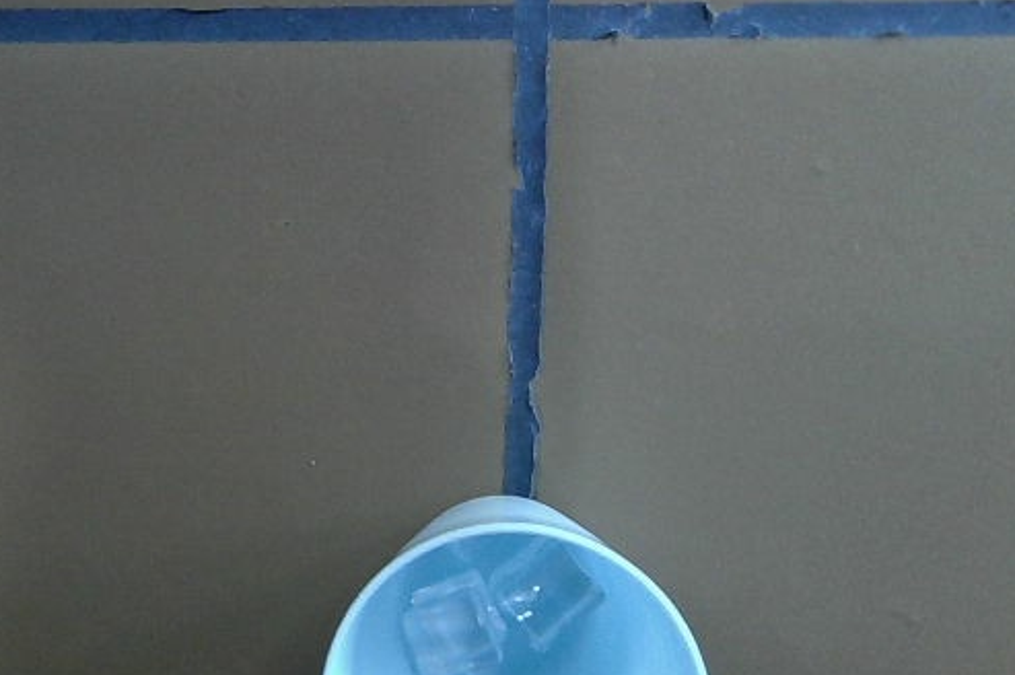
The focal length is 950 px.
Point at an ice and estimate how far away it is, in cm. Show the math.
Position in the image: (451, 620)
Edges: (438, 583), (468, 673)
Apparent size = sqrt((468 - 438)^2 + (673 - 583)^2) = 95 px
True size: about 2.5 cm
Distance from the camera = focal length * true size / apparent size = 950 * 2.5 / 95 = 25.0 cm
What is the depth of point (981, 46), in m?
0.26
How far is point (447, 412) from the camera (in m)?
0.27
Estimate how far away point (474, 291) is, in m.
0.27
